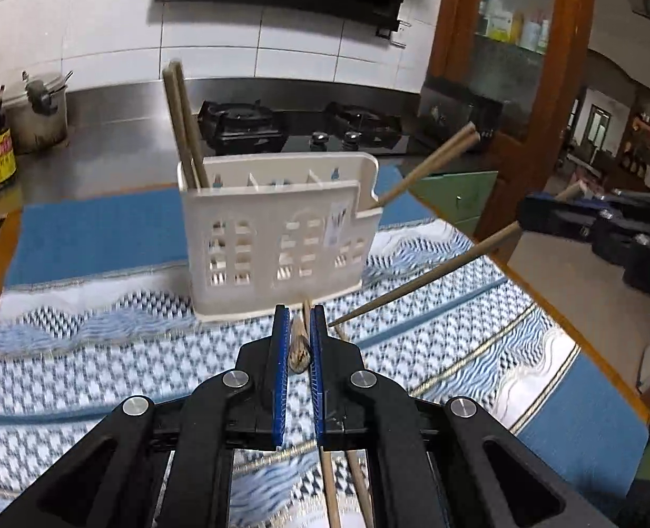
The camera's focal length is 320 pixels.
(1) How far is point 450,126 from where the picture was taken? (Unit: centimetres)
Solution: 103.7 cm
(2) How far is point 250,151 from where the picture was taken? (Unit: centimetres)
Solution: 74.0 cm
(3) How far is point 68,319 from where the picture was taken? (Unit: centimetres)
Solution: 25.2 cm
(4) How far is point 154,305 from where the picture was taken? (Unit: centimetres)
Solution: 29.9 cm
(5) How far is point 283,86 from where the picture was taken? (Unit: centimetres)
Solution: 100.5 cm
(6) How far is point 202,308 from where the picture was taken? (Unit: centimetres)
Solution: 29.7 cm
